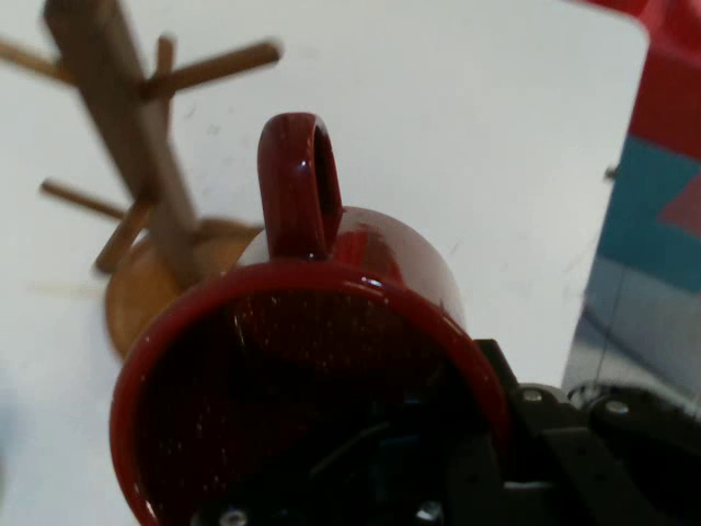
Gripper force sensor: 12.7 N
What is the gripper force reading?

The gripper force reading is 12.7 N.

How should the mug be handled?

Grip gently; avoid dropping it.

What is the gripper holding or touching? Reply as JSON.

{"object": "red mug"}

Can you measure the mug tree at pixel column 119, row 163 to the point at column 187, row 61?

Measured in 3D, the distance from the mug tree at pixel column 119, row 163 to the point at column 187, row 61 is 35.5 centimetres.

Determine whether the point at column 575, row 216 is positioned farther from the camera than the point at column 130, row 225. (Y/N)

Y

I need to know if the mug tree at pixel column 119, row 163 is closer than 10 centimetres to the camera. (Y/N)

N

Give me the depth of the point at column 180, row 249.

The z-distance from the camera to the point at column 180, row 249 is 37.6 centimetres.

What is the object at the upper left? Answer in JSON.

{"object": "wooden mug tree"}

